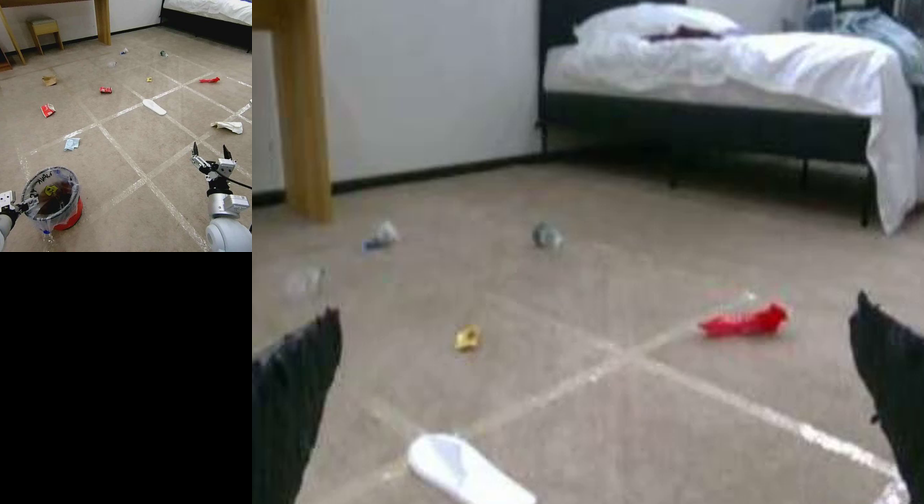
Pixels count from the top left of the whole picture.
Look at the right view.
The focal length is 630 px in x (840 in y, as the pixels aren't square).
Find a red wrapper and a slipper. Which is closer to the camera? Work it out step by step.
Red wrapper: at (744, 321), depth ≈ 158.7 cm
Slipper: at (469, 476), depth ≈ 104.9 cm
Depths: 104.9 < 158.7
Closer: slipper
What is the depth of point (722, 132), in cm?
308.6
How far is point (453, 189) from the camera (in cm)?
316.3
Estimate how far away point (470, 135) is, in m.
3.532
